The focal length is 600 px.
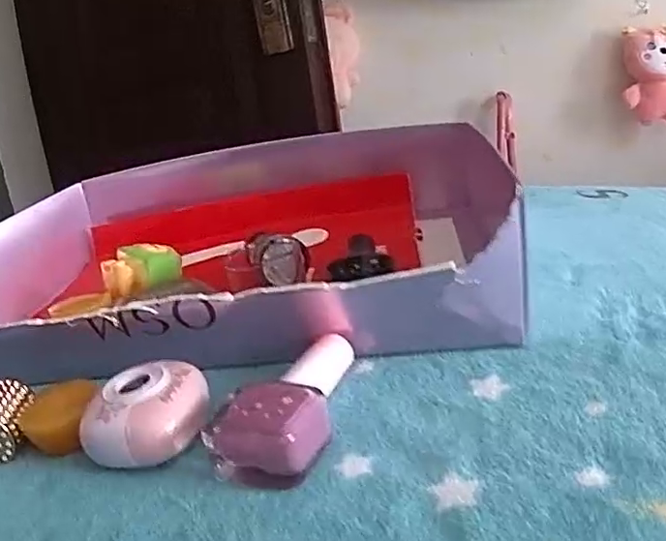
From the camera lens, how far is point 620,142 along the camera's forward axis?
127.1 centimetres

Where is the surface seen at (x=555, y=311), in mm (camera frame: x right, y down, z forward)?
(104, 16, 264)

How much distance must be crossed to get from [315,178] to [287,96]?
684 mm

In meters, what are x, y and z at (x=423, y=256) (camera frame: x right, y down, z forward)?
(0.054, -0.009, 0.354)

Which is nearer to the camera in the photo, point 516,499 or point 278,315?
point 516,499

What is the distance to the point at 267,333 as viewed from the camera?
24.1 centimetres

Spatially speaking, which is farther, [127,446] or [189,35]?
[189,35]

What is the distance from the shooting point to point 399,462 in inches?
7.06

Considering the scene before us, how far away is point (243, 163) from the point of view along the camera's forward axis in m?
0.440

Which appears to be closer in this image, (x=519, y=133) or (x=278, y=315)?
(x=278, y=315)

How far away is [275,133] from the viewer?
1.109 metres

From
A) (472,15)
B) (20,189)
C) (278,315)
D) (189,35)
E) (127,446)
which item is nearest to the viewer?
(127,446)

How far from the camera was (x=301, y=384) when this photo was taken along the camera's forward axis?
205 millimetres

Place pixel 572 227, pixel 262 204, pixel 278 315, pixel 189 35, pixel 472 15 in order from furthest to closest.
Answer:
1. pixel 472 15
2. pixel 189 35
3. pixel 262 204
4. pixel 572 227
5. pixel 278 315

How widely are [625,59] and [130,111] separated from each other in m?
1.096

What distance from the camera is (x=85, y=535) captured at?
0.164 meters

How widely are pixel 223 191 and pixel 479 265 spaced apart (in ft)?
0.892

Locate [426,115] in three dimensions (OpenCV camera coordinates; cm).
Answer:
(21.2, -36.6, 133.8)

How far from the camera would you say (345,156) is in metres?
0.432

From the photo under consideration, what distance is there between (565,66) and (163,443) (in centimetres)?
131.9

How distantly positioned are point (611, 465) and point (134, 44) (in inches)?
49.49

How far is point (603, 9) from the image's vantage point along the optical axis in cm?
117.3

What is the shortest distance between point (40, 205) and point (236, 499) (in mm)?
324
